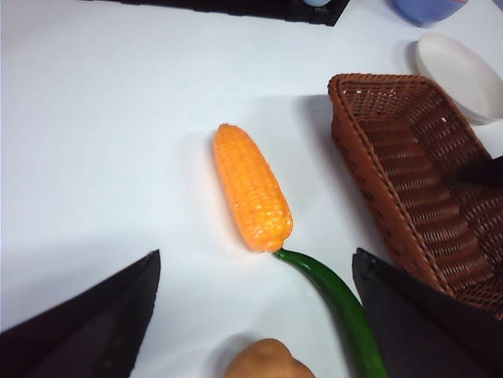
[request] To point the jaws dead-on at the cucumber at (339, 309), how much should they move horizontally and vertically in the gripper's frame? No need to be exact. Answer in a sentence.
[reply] Move 7 centimetres right and 13 centimetres down to align with the cucumber at (339, 309).
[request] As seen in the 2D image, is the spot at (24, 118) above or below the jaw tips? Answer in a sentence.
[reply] The spot at (24, 118) appears above the jaw tips in the 2D image.
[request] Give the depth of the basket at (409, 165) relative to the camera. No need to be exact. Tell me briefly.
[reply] Roughly 44 centimetres from the viewpoint.
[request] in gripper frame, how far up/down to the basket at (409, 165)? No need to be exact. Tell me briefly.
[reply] It's 6 centimetres down.
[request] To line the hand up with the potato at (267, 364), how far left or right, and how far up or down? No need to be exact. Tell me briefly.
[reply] I'd say 1 centimetre right and 11 centimetres down.
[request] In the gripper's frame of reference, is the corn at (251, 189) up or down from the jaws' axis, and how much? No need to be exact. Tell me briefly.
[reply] The gripper should go 4 centimetres down.
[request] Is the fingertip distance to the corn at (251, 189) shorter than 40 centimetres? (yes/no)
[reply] Yes
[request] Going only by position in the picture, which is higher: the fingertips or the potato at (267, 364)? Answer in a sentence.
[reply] The fingertips are higher in the picture.
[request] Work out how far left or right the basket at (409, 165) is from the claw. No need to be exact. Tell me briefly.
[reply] 19 centimetres right or so.
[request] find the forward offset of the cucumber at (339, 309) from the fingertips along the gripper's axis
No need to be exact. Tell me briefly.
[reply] The cucumber at (339, 309) is 14 centimetres ahead.
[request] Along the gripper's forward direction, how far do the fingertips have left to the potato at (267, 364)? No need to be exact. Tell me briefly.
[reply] Close to 6 centimetres.
